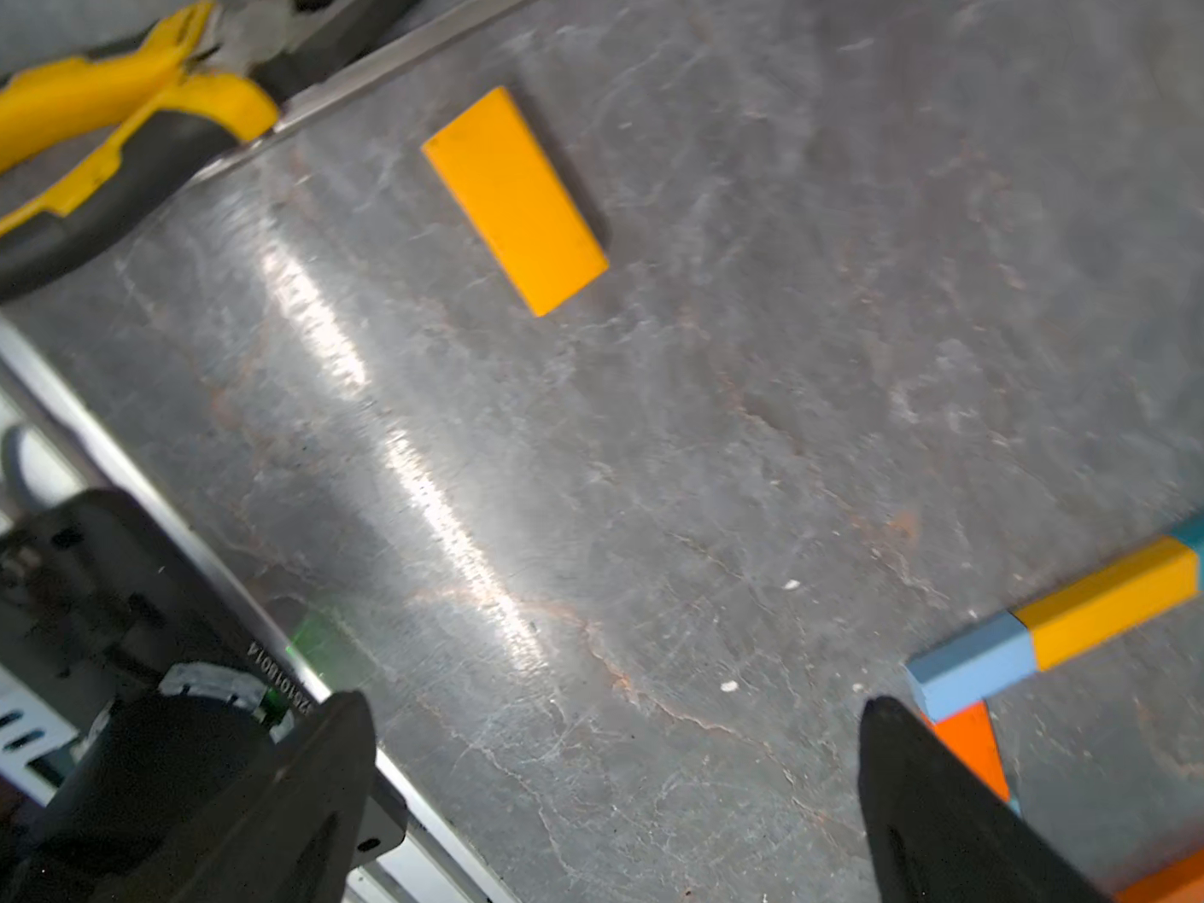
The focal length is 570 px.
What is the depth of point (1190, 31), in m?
0.212
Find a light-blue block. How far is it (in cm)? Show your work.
Pixel: (988, 660)
Opposite edges: (915, 696), (1031, 636)
Size in pixels = √((1031 − 915)² + (696 − 636)²) = 131 px
Physical size ≈ 6.4 cm
Depth = focal length × physical size / size in pixels = 570 × 6.4 / 131 = 27.8 cm
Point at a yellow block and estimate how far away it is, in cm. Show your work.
Pixel: (493, 166)
Opposite edges: (477, 230), (558, 176)
Size in pixels = √((558 − 477)² + (230 − 176)²) = 97 px
Physical size ≈ 3.0 cm
Depth = focal length × physical size / size in pixels = 570 × 3.0 / 97 = 17.6 cm
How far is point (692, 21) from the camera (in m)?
0.185
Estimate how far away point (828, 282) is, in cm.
22.2
